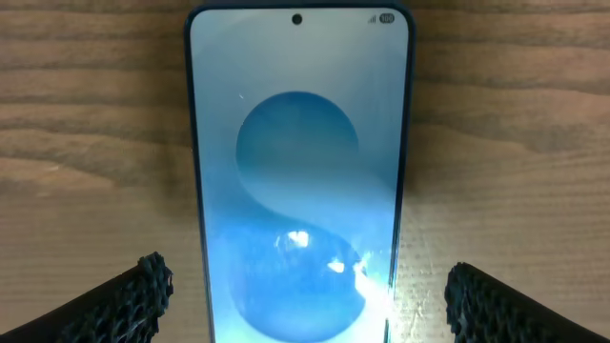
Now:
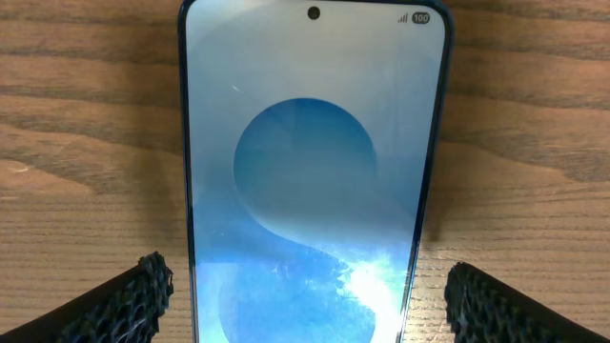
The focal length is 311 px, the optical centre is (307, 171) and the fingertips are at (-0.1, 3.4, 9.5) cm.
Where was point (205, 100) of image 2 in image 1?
[209, 98]
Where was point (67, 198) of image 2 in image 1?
[92, 192]
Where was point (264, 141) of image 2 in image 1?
[262, 131]
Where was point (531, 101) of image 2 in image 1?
[490, 85]
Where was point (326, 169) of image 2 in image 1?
[316, 153]
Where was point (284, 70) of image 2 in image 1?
[275, 69]
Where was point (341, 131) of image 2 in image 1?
[328, 121]
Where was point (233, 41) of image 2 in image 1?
[231, 47]
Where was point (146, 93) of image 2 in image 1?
[158, 96]
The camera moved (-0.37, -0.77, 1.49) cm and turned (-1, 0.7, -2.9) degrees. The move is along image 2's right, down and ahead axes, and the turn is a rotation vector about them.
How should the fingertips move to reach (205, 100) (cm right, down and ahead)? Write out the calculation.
In image 1: (209, 98)
Lens distortion: small
Corrected for the turn = (209, 98) rotated by (1, -0.7, 2.9) degrees = (208, 87)
Parallax in y = 87 - 100 = -13 px
Pixels from centre = 87 - 171 = -84 px
Depth = (focal length * move down - pixels from centre * move ahead) / parallax = (311 * (-0.77) - (-84) * 1.49) / (-13) = (-239.47 - (-125.16)) / (-13) = -114.31 / (-13) = 8.8 cm
Right of the camera = (x - centre x) * depth / focal length = (205 - 307) * 8.8 / 311 = -2.9 cm
Down from the camera = (y - centre y) * depth / focal length = (100 - 171) * 8.8 / 311 = -2.0 cm
From the fingertips = (right, down, depth) - fingertips = (-2.9, -2.0, 8.8) - (-0.1, 3.4, 9.5) = (-2.8, -5.4, -0.7) cm
If I closed now, would that point be between the fingertips? no
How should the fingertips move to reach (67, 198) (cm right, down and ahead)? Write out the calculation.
In image 1: (92, 192)
Lens distortion: small
Corrected for the turn = (92, 192) rotated by (1, -0.7, 2.9) degrees = (86, 176)
Parallax in y = 176 - 198 = -22 px
Pixels from centre = 176 - 171 = 5 px
Depth = (focal length * move down - pixels from centre * move ahead) / parallax = (311 * (-0.77) - 5 * 1.49) / (-22) = (-239.47 - 7.45) / (-22) = -246.92 / (-22) = 11.2 cm
Right of the camera: about -8.8 cm
Down from the camera: about 1.0 cm
From the fingertips = (right, down, depth) - fingertips = (-8.8, 1.0, 11.2) - (-0.1, 3.4, 9.5) = (-8.7, -2.4, 1.7) cm
If I closed now, would that point be between the fingertips? no
